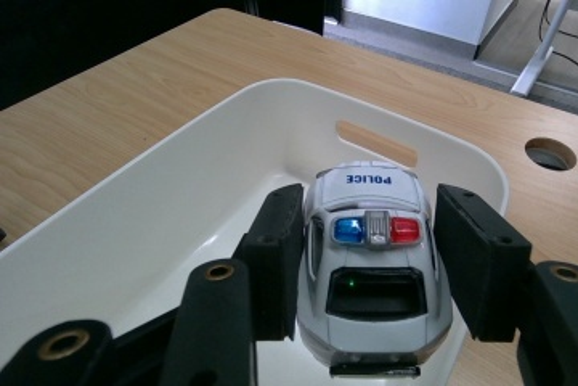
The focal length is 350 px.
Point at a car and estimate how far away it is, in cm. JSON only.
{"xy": [374, 299], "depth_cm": 7.5}
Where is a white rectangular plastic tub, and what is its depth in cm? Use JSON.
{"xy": [100, 266], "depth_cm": 21.2}
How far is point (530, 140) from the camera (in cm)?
36.8
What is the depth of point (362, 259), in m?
0.08
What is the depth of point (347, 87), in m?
0.43
